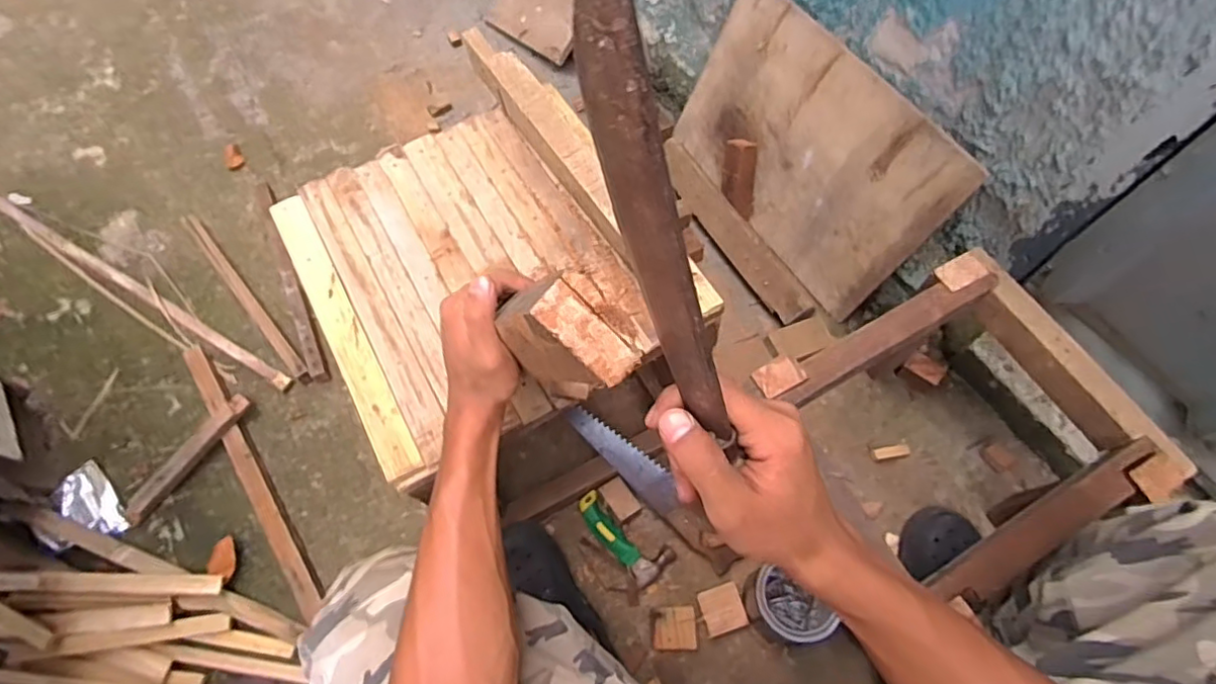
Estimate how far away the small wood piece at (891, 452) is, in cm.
97.8
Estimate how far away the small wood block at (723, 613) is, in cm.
88.1
